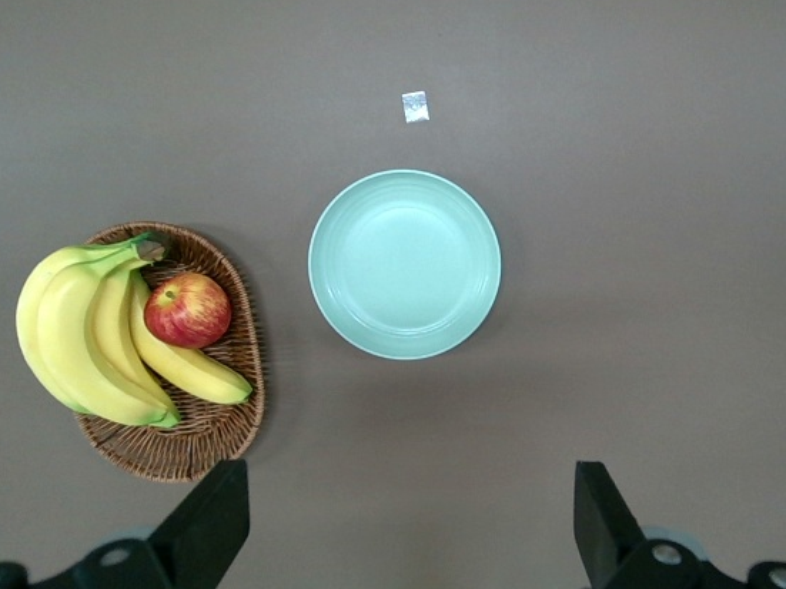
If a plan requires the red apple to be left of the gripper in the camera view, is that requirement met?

yes

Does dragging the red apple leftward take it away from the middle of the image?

yes

